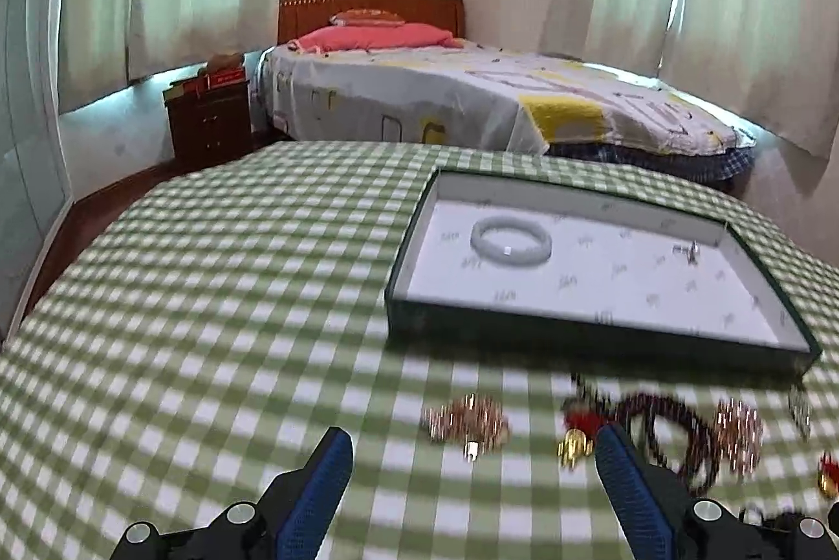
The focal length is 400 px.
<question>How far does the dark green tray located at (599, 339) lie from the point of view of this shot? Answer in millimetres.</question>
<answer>I'd estimate 225 millimetres.</answer>
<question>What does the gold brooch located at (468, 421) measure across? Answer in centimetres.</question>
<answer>Something like 4.0 centimetres.</answer>
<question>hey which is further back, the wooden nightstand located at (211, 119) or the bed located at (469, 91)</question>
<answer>The wooden nightstand lies farther out.</answer>
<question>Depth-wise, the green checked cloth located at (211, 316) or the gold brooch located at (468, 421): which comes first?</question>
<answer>That's the gold brooch.</answer>
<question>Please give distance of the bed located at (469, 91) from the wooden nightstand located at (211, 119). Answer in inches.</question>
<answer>It's about 65.5 inches.</answer>
